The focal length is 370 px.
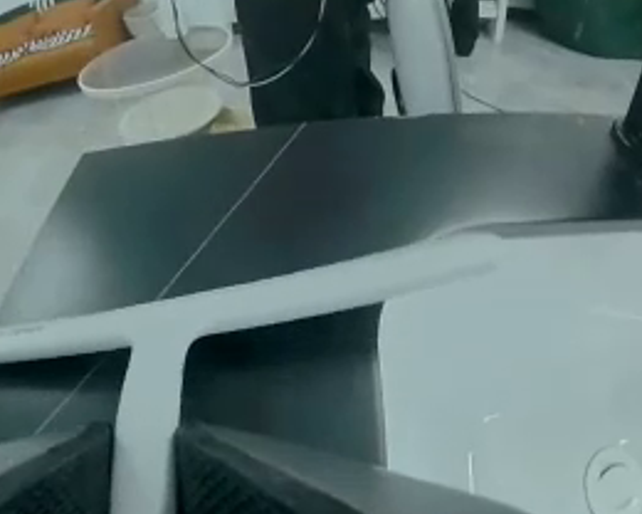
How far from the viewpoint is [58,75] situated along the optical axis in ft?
6.204

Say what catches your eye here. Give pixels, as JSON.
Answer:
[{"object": "blade", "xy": [211, 307]}]

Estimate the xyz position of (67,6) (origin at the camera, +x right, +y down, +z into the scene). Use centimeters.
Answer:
(-159.4, -183.5, 188.7)

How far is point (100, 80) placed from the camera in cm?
119.5

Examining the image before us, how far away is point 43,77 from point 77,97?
29.1 centimetres

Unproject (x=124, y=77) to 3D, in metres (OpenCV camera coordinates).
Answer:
(-0.754, -0.766, 1.304)

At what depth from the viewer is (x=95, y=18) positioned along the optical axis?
5.458ft

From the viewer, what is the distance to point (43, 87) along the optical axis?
7.362ft

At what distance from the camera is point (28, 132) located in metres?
1.775

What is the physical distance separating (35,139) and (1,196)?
0.558 m

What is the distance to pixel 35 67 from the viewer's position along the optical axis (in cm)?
180.3

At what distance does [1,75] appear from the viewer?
177.7cm

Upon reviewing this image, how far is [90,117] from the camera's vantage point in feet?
6.023
